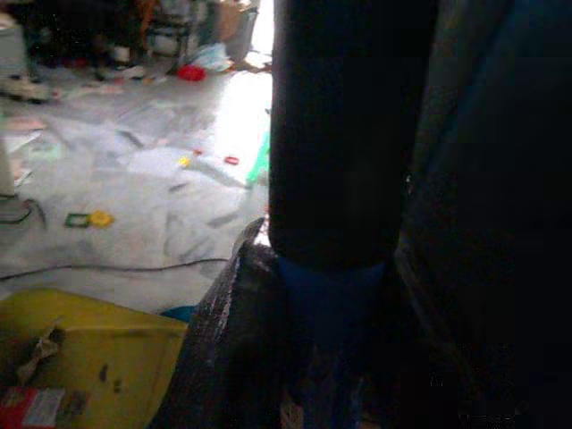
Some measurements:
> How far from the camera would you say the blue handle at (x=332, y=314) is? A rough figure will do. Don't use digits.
seven centimetres
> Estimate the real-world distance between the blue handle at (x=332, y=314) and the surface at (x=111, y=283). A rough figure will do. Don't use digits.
one hundred ten centimetres
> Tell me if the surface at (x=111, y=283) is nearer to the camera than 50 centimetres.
no
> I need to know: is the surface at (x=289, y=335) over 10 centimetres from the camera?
no
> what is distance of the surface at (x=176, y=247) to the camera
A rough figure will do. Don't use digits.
one hundred twenty-two centimetres
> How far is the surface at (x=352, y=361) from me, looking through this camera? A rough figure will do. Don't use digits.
seven centimetres
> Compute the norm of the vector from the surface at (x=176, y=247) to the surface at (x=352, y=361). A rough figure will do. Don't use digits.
one hundred twenty-one centimetres
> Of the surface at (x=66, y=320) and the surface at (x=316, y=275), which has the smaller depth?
the surface at (x=316, y=275)
